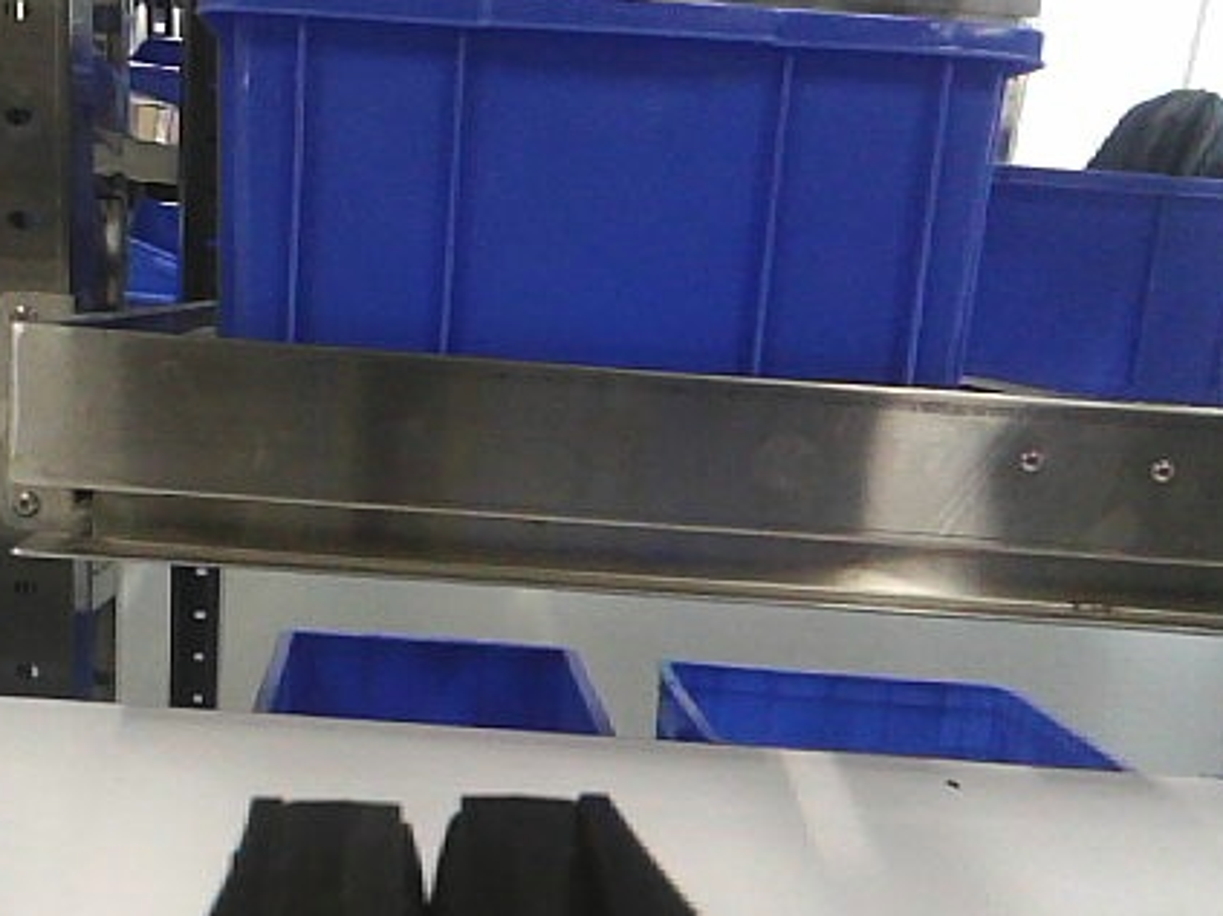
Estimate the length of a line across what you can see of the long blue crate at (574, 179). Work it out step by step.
True size ~ 32.7 cm
Edge pixels: (225, 157), (983, 206)
Size in the image = sqrt((983 - 225)**2 + (206 - 157)**2) = 760 px
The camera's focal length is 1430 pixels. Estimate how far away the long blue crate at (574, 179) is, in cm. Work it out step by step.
Distance = focal length * true size / size in the image = 1430 * 32.7 / 760 = 61.5 cm
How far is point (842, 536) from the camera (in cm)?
63.5
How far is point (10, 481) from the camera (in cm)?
62.5
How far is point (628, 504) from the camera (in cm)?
62.7
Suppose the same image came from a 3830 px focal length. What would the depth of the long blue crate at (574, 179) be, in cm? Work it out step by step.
Distance = focal length * true size / size in the image = 3830 * 32.7 / 760 = 164.8 cm
